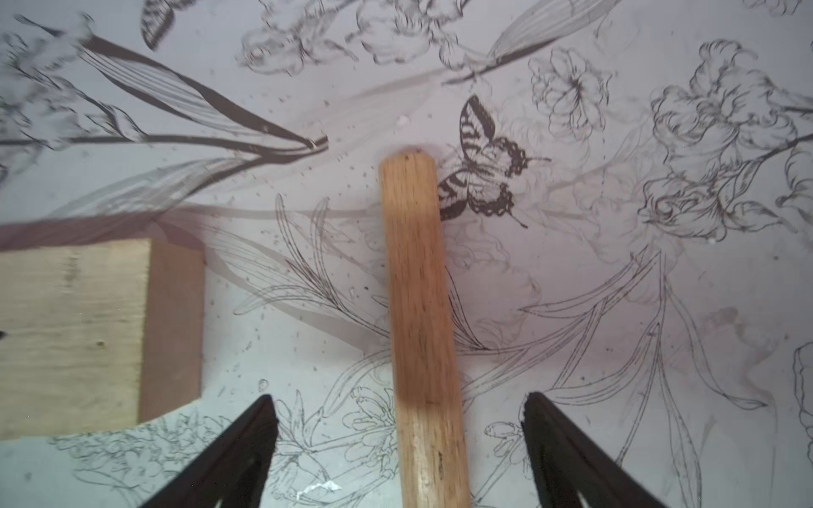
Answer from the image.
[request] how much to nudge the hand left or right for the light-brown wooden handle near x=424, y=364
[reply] right 1.2 cm
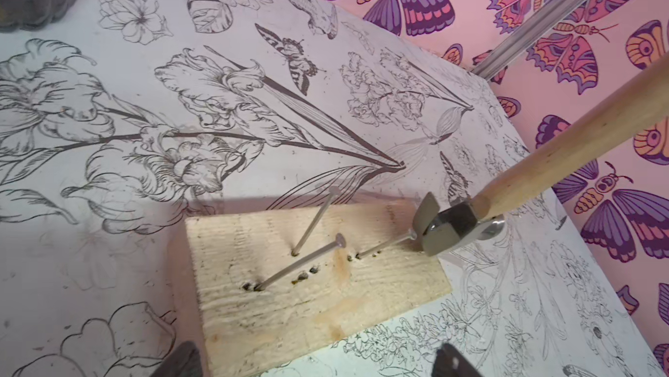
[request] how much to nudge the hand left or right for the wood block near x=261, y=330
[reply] left 2.9 cm
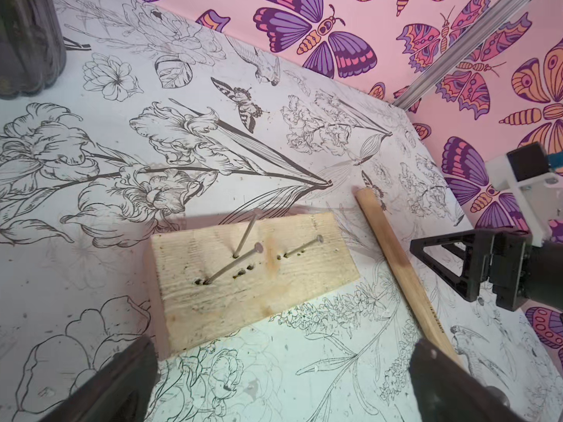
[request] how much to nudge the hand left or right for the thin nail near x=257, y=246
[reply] left 2.5 cm
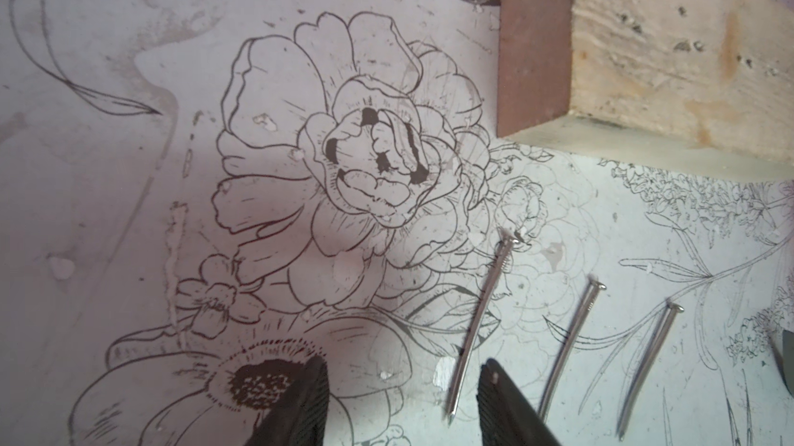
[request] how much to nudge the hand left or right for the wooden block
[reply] right 10.0 cm
